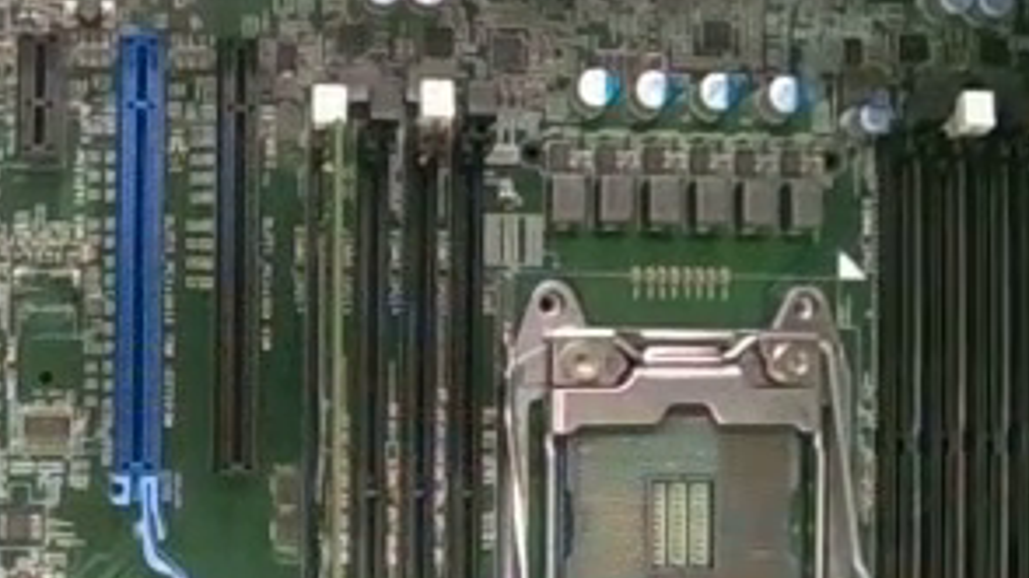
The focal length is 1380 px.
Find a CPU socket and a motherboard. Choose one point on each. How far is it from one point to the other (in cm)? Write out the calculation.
CPU socket: at (680, 537), depth ≈ 29.8 cm
Motherboard: at (376, 355), depth ≈ 29.6 cm
Offset across the image ≈ 7.7 cm
Depth offset = 29.8 − 29.6 = 0.2 cm
Straight-line distance = √(offset across the image² + depth offset²) = √(7.7² + 0.2²) = 7.7 cm
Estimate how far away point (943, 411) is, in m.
0.30
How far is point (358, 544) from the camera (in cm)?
29.5
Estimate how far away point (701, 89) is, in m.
0.29
